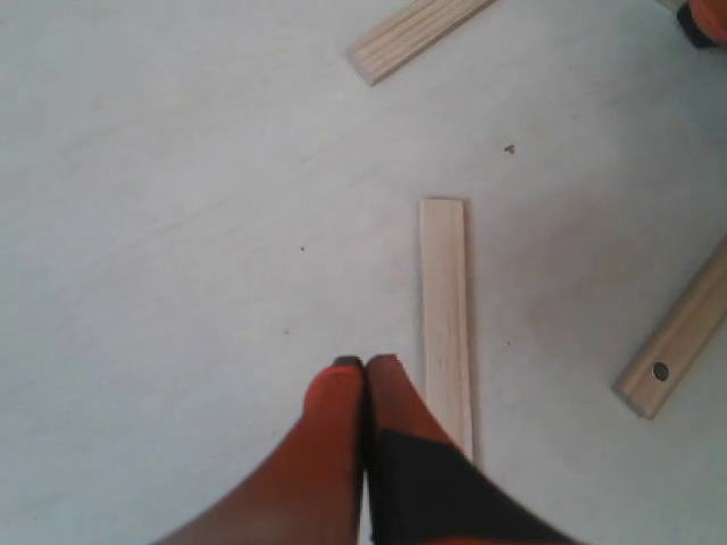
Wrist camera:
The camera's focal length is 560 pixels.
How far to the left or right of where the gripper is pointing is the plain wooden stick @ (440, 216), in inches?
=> right by 1.2 inches
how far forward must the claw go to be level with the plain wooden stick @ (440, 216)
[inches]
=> about 4.6 inches
